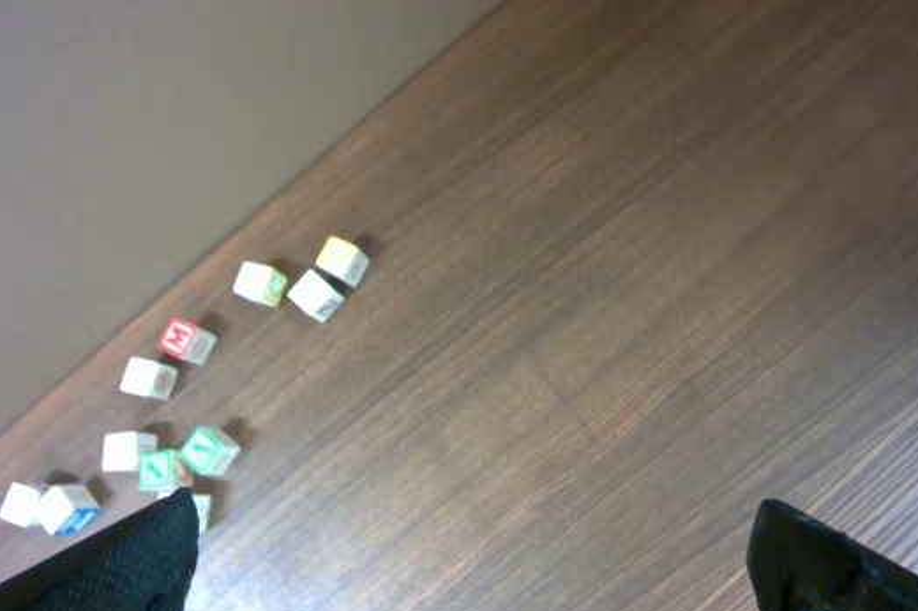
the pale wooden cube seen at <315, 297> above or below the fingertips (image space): above
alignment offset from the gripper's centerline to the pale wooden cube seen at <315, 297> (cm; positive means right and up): (-14.1, -12.2)
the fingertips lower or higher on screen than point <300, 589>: higher
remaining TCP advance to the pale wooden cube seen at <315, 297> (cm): 38.9
